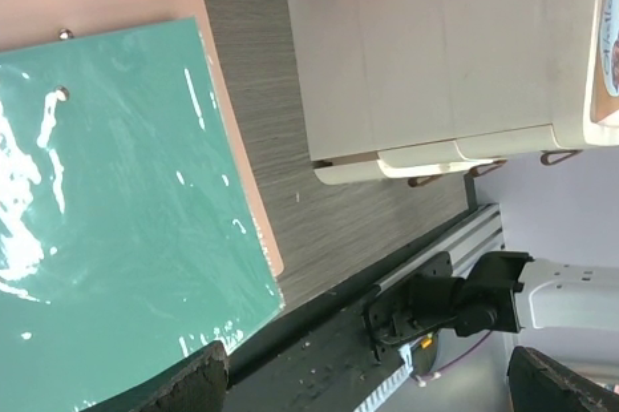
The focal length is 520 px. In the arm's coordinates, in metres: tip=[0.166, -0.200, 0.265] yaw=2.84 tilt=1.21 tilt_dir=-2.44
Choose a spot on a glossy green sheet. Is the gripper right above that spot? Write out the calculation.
Glossy green sheet: at (110, 253)
Spot straight below the gripper: (21, 324)
Error right in the image ≈ 0.047 m
Error up in the image ≈ 0.043 m
Image right, in the arm's axes = (cos(yaw), sin(yaw)) = (cos(2.84), sin(2.84)) = (-0.955, 0.297)
Image up, in the arm's axes = (-sin(yaw), cos(yaw)) = (-0.297, -0.955)
Move = error right * image right + error up * image up = 0.047 * (-0.955, 0.297) + 0.043 * (-0.297, -0.955) = (-0.058, -0.027) m
Goal = tip + move = (0.166, -0.200) + (-0.058, -0.027) = (0.108, -0.227) m
Length of the move = sqrt((-0.058)^2 + (-0.027)^2) = 0.064 m
Lined up (within 0.02 m)? 0.064 >= 0.02, so no
